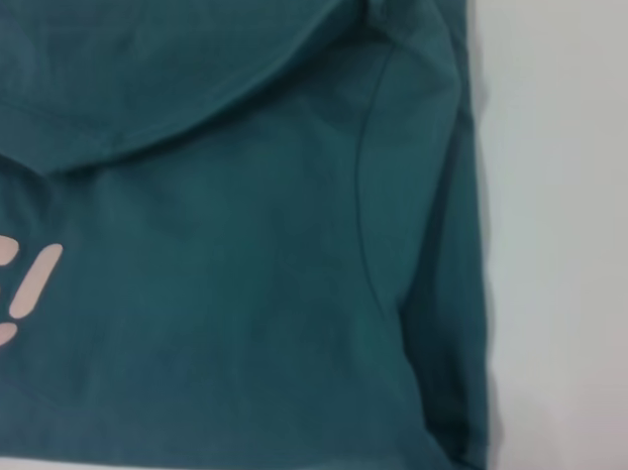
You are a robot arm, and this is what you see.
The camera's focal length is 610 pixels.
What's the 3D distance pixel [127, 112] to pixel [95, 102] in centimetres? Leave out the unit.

1.8

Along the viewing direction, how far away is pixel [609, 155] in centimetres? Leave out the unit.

24.3

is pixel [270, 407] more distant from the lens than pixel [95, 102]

no

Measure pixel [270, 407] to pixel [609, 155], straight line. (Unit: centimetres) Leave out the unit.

16.4

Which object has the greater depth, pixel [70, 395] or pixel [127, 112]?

pixel [127, 112]

